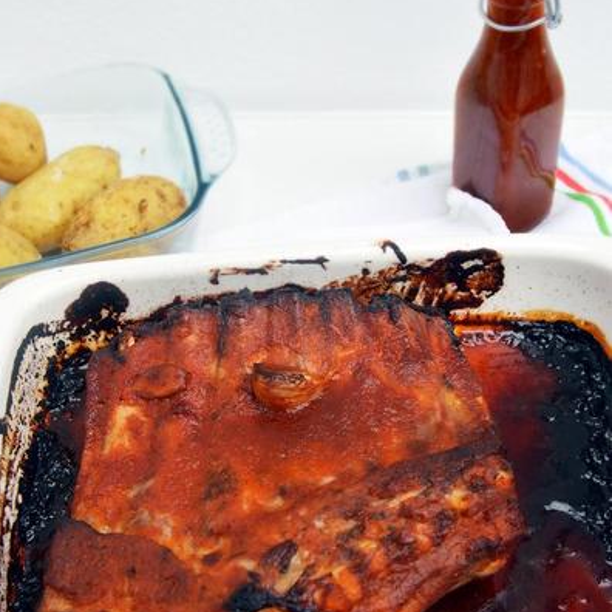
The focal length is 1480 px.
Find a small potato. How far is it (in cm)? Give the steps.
Location: (125, 212)
Endpoints: (64, 237), (181, 190)
Apparent span = √((181 - 64)² + (237 - 190)²) = 126 px
Physical span ≈ 7.3 cm
Depth = focal length × physical span / apparent span = 1480 × 7.3 / 126 = 85.7 cm
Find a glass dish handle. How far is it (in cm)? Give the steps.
Location: (210, 132)
Endpoints: (200, 90), (221, 173)
Apparent span = √((221 - 200)² + (173 - 90)²) = 86 px
Physical span ≈ 5.7 cm
Depth = focal length × physical span / apparent span = 1480 × 5.7 / 86 = 98.1 cm
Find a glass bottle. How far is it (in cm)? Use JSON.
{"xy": [512, 74], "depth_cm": 80.8}
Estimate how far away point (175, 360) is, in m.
0.736
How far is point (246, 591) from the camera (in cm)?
64.6
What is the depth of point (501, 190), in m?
0.859
